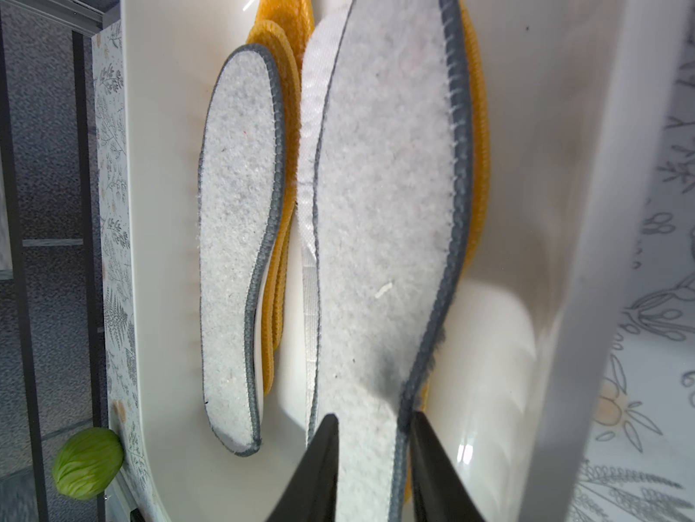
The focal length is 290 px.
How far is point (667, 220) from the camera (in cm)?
9.7
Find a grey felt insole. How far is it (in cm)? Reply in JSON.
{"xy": [243, 147], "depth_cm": 17.0}
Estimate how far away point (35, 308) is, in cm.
50.6
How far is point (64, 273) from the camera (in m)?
0.525
